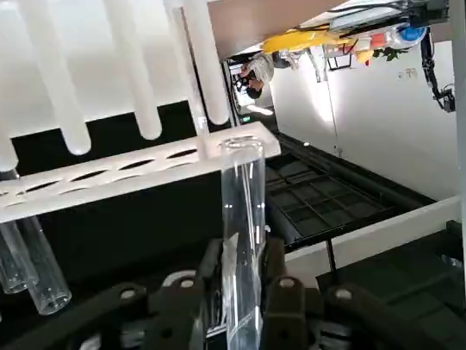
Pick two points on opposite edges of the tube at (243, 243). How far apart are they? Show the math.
Physical size ≈ 1.6 cm
Edges: (224, 243), (264, 243)
Size in pixels = 264 - 224 = 40 px
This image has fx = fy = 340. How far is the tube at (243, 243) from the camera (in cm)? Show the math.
Distance from the camera = focal length · physical size / size in pixels = 340 · 1.6 / 40 = 13.6 cm
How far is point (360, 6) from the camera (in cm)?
51.2
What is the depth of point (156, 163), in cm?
18.4
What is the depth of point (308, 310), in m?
0.10
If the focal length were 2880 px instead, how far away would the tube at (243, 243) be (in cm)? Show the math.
Distance from the camera = focal length · physical size / size in pixels = 2880 · 1.6 / 40 = 115.2 cm
